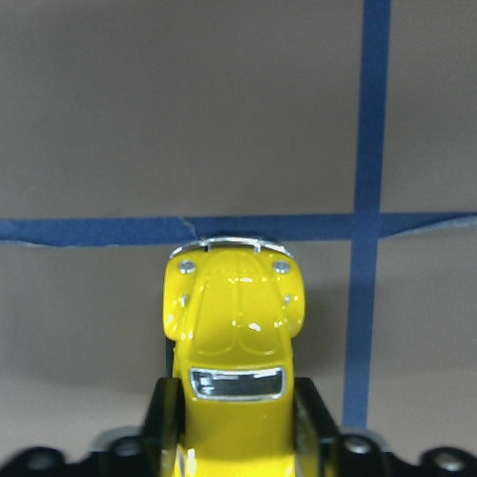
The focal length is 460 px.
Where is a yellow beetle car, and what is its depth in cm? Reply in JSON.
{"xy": [235, 288], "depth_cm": 14.5}
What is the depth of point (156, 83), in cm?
15.8
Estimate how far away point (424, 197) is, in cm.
17.2
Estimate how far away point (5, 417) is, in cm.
17.2
